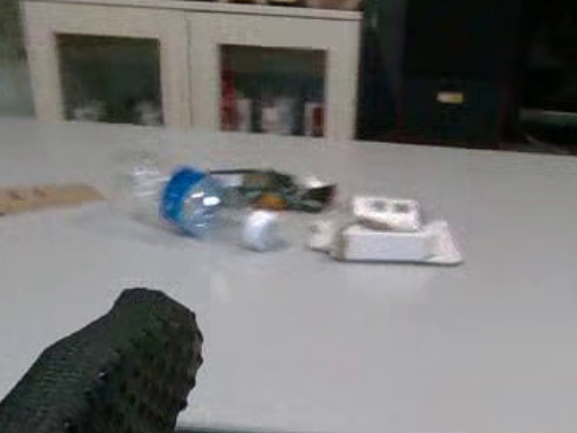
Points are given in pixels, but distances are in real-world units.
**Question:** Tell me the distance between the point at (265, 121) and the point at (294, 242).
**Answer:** 97.0 cm or so.

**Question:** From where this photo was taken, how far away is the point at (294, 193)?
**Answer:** Depth: 60.0 cm.

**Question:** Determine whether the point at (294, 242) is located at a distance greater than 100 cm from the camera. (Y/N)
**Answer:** N.

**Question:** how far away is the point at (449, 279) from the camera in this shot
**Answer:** Its depth is about 45.1 cm.

